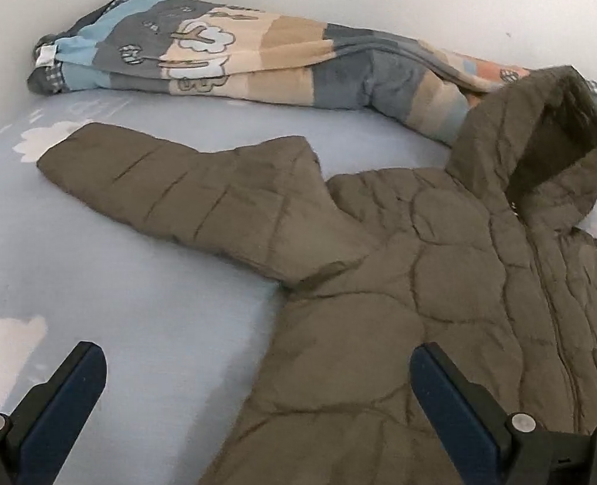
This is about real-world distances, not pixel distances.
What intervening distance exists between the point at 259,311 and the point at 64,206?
269mm

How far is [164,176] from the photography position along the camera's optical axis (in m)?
0.39

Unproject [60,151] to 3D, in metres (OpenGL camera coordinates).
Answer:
(-0.317, 0.123, -0.401)

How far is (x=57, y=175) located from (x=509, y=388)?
0.53m

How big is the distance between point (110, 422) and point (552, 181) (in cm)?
57.2

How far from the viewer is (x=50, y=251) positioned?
309 mm

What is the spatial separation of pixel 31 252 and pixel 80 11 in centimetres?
74.3

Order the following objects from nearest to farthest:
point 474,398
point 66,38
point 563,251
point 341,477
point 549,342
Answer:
point 474,398
point 341,477
point 549,342
point 563,251
point 66,38

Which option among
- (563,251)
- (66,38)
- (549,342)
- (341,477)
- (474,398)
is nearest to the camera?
(474,398)

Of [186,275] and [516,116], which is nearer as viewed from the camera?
[186,275]

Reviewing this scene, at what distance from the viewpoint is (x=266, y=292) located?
0.31 metres

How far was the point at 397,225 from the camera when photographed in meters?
0.36

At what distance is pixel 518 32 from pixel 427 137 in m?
0.62

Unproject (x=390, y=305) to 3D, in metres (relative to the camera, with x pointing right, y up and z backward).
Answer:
(0.073, -0.049, -0.276)

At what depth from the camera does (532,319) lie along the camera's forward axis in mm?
287

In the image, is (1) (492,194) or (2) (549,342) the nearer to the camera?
(2) (549,342)

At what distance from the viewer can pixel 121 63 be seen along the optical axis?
0.57 meters

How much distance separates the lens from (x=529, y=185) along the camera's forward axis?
0.45m

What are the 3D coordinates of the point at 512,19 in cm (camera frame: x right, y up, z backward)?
(63.7, 62.6, -76.1)

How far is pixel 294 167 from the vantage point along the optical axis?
34.1cm

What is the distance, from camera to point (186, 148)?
450mm

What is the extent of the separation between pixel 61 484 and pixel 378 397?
22.0 centimetres

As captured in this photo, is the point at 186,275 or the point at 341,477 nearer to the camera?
the point at 341,477
